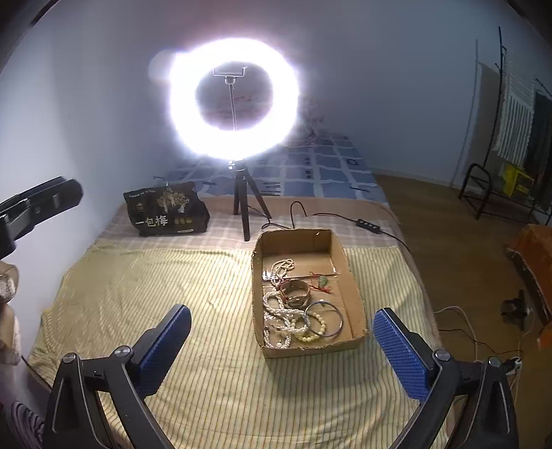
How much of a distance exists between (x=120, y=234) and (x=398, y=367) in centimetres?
77.4

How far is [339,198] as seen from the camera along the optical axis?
0.714 meters

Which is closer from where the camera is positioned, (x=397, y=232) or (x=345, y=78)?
(x=397, y=232)

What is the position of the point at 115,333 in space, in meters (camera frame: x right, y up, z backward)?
(-0.340, -0.219, -0.329)

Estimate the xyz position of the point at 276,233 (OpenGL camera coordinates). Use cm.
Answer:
(0.2, -2.1, -48.0)

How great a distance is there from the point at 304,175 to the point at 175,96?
637mm

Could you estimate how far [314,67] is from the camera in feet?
4.297

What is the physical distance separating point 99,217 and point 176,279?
1.515 ft

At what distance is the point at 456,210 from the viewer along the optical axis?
4.247 ft

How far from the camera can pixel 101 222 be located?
0.613m

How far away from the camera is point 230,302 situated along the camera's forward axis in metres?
0.406

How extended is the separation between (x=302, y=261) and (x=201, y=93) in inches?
17.06

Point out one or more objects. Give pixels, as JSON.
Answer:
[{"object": "ring light", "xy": [234, 100]}]

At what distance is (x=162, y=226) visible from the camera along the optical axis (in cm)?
57.0

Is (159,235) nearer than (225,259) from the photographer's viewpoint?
No

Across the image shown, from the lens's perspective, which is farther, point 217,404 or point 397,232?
point 397,232

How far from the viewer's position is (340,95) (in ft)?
4.642

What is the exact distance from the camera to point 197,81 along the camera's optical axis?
1.224 ft
